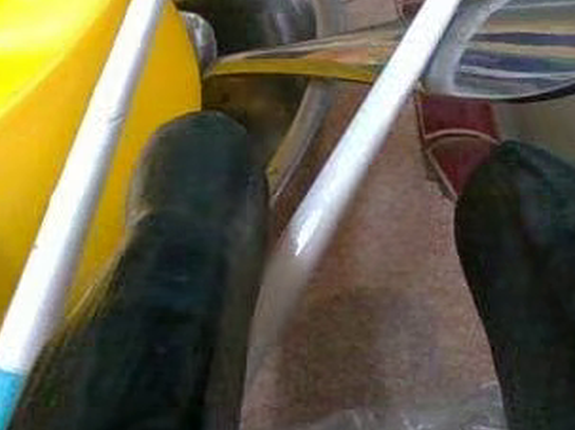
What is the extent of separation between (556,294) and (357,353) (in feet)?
0.210

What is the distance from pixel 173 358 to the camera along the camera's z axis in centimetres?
6.3

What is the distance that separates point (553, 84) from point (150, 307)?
6.7cm

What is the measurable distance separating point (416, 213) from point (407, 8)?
0.075 meters

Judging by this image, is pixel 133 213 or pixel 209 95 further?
pixel 209 95

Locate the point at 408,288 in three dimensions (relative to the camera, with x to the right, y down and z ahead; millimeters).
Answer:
(22, 13, 138)

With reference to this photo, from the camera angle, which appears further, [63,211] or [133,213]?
[63,211]

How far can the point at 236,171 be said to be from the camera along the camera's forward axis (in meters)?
0.091

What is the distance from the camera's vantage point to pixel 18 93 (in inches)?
4.79

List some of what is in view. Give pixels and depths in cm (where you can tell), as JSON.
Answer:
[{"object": "spoon", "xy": [555, 31]}, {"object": "white stick", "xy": [395, 86], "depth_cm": 11.3}]

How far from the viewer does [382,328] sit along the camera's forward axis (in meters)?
0.135

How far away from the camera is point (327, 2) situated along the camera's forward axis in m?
0.164

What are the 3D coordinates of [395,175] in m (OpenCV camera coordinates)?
(0.022, -0.008, 0.158)

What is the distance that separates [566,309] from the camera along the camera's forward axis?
0.071 metres

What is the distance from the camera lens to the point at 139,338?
6.4 cm

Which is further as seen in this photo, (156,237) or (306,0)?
(306,0)

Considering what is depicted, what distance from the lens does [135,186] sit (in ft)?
0.300

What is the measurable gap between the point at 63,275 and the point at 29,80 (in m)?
0.033
